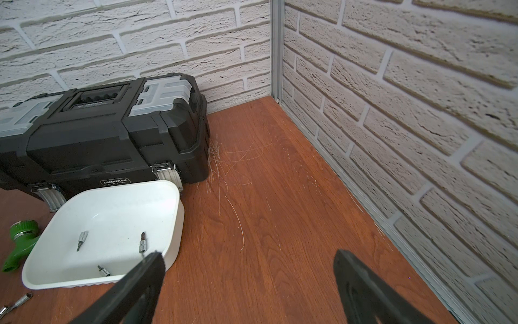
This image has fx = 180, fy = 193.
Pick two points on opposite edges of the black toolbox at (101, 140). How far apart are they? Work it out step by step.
Physical span ≈ 21.8 cm
Edge pixels: (93, 86), (109, 185)
Span in pixels = √((109 - 93)² + (185 - 86)²) = 100 px
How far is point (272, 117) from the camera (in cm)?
57.2
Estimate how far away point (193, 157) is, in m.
0.36
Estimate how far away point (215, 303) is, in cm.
29.1
